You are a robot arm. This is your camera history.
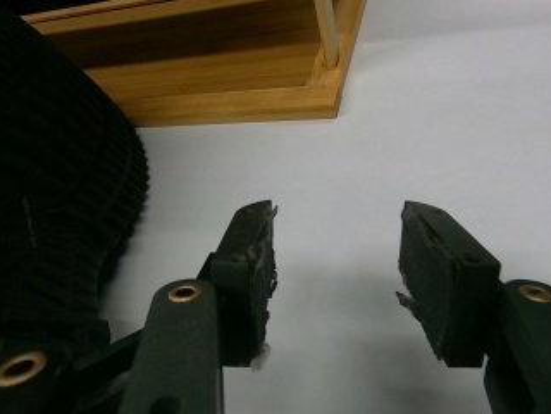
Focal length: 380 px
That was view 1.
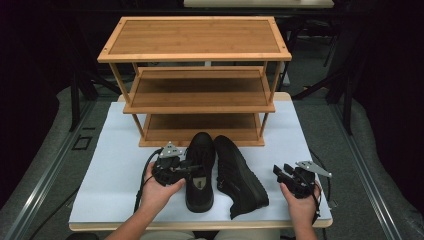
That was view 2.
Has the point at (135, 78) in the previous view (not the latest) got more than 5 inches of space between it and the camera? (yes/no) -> yes
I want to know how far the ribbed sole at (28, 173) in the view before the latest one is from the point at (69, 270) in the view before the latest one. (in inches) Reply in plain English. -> ~1.7 inches
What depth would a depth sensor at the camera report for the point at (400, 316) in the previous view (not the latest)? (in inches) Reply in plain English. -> That's 5.0 inches.
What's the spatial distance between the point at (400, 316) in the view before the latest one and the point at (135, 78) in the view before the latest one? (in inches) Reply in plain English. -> About 10.7 inches apart.
